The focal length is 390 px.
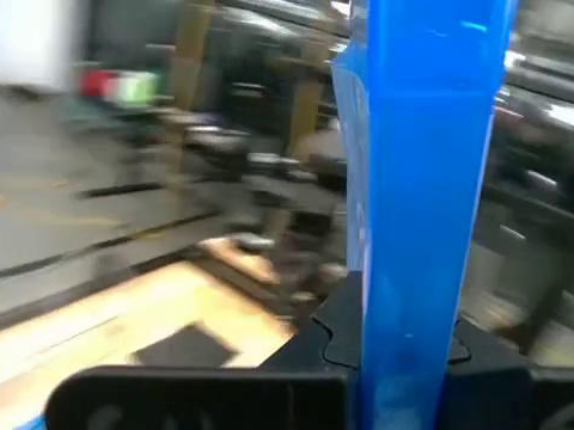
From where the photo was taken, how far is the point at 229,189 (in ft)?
12.945

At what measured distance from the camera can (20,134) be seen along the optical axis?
4081 mm

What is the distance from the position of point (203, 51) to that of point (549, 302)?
3.620m

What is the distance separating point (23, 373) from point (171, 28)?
3810mm

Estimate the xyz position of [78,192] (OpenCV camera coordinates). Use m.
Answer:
(-1.716, -0.182, 3.354)

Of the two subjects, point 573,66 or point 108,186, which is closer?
point 573,66

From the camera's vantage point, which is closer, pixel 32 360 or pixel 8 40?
pixel 32 360

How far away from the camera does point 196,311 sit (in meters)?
0.822

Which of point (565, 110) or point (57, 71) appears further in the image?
point (57, 71)

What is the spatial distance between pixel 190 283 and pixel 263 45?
3056 millimetres

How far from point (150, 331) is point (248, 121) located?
3.042 m

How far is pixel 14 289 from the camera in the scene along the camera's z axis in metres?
2.125

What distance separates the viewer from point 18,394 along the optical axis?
1.819 ft

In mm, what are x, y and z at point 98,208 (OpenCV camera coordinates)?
(-1486, -51, 3208)

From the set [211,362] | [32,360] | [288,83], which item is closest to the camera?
[32,360]

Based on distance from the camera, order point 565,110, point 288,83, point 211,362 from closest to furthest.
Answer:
point 211,362
point 565,110
point 288,83

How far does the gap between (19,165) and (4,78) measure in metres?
1.264

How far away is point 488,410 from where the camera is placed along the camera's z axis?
0.131 ft

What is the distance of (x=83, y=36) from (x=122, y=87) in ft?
6.485

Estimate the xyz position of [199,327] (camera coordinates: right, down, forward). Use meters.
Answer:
(-0.170, 0.222, 0.773)

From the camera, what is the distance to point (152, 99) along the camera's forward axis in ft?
9.827

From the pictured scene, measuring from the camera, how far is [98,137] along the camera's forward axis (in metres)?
4.599

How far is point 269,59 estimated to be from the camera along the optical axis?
11.350ft
